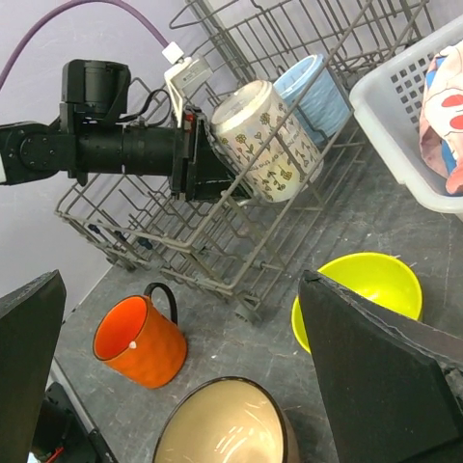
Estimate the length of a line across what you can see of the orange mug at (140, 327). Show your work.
Real size ≈ 11.0 cm
Edge pixels: (112, 308), (185, 357)
Size in pixels = √((185 − 112)² + (357 − 308)²) = 88 px
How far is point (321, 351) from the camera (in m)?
0.125
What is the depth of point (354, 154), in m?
0.575
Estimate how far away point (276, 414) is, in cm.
32.2
